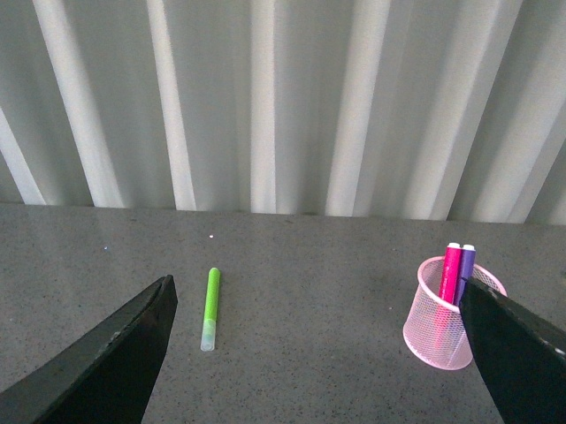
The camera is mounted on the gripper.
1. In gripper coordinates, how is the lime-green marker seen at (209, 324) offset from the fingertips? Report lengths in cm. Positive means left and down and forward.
9.9, 26.0, 23.0
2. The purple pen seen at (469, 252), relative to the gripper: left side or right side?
right
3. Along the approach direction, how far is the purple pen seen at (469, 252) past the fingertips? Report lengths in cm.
21.0
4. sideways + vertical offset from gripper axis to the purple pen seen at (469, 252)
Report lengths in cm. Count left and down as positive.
-17.9, 13.8
